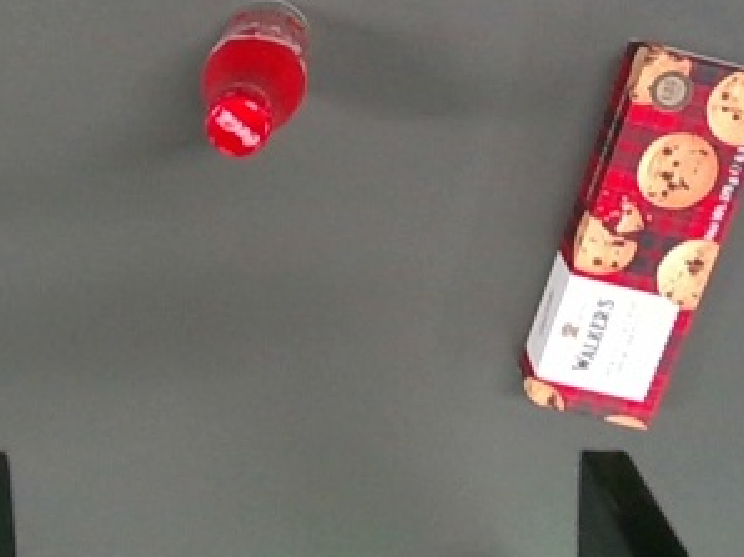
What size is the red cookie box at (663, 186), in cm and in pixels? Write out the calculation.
Physical size: about 23.4 cm
Edges: (587, 408), (708, 58)
Size in pixels = sqrt((708 - 587)^2 + (408 - 58)^2) = 370 px
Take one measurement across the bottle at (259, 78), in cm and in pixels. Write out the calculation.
Physical size: about 5.2 cm
Edges: (203, 78), (305, 78)
Size in pixels = 305 - 203 = 102 px
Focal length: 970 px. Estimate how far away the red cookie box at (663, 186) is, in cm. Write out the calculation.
Distance from the camera = focal length * physical size / size in pixels = 970 * 23.4 / 370 = 61.3 cm
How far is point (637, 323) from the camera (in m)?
0.599
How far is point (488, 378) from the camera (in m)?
0.656
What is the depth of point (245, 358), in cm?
65.1
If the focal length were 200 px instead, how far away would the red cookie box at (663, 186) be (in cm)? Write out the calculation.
Distance from the camera = focal length * physical size / size in pixels = 200 * 23.4 / 370 = 12.6 cm
